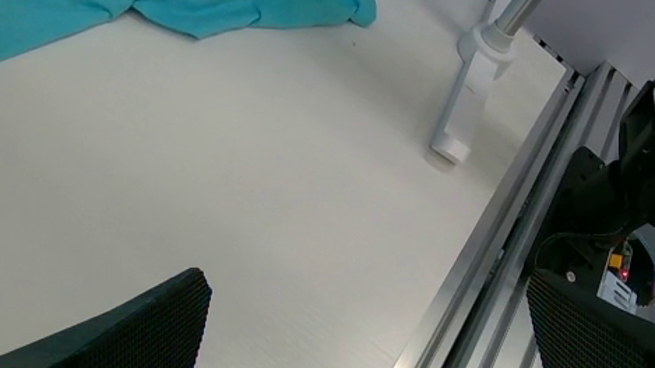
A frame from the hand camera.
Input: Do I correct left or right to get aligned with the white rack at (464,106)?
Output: right
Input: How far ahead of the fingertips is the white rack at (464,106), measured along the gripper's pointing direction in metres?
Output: 0.321
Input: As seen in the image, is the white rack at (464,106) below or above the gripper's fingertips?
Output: above
